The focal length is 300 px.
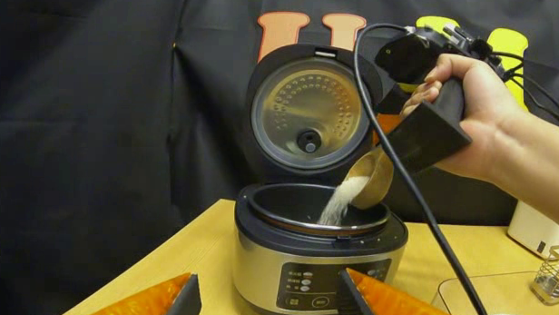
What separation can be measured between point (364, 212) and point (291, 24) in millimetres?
655

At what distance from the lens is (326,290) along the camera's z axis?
26.0 centimetres

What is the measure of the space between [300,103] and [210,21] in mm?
582

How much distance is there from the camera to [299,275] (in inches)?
10.11

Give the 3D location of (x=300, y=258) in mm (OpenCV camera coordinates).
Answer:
(20, 107, 255)

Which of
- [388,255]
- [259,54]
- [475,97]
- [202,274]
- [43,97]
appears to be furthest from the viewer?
[259,54]

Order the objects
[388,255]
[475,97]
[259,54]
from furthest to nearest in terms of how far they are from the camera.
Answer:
[259,54] → [388,255] → [475,97]

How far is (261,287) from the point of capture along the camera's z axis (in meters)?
0.273

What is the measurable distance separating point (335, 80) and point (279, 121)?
11.1 centimetres

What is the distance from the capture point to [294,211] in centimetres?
33.8

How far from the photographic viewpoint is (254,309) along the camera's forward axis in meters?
0.290

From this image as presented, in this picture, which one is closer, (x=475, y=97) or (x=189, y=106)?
(x=475, y=97)

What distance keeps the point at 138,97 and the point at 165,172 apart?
27.6cm

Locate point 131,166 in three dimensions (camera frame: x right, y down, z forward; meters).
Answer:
(-0.434, 0.031, 0.763)

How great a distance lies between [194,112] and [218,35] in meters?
0.276

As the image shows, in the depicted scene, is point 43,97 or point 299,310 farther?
point 43,97

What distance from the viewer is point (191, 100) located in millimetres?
825

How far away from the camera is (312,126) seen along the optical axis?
0.450m

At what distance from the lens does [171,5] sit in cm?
76.5

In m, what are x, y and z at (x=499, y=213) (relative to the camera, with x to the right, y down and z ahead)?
(0.628, 0.182, 0.630)

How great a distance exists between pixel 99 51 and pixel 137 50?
0.122 metres

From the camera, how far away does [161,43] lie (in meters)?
0.776
